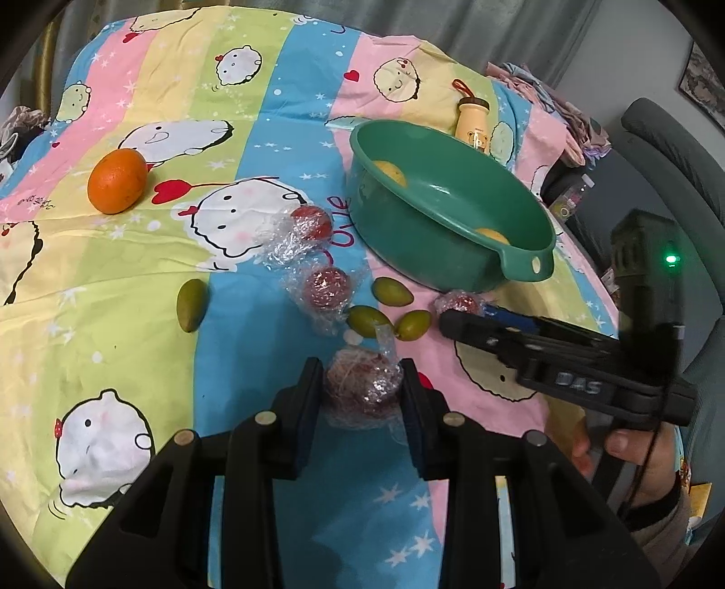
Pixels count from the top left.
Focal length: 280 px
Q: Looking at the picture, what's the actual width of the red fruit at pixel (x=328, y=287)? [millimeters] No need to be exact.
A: 30
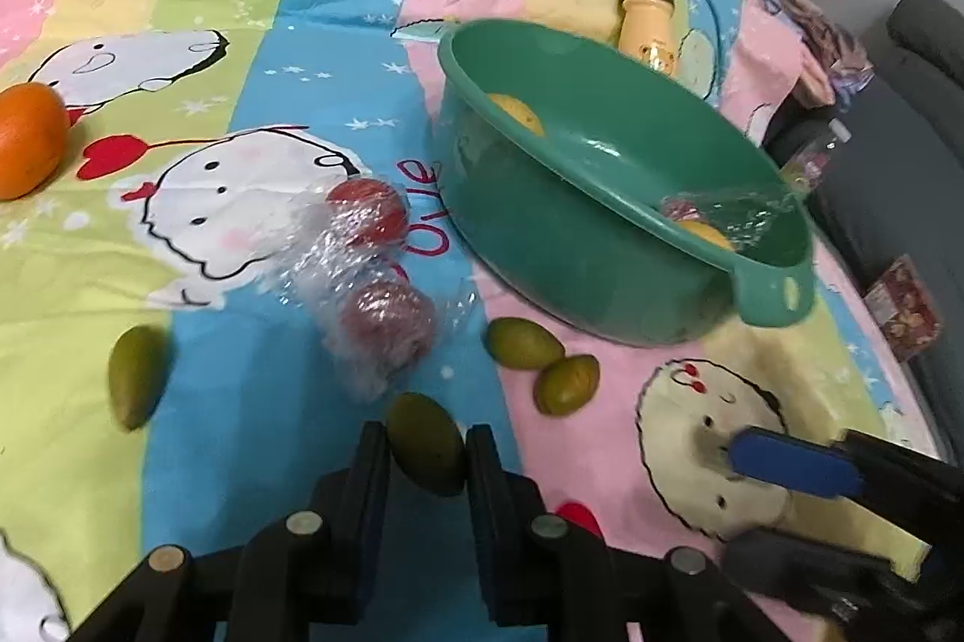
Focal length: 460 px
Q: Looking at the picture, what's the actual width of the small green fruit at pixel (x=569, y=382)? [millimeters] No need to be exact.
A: 19
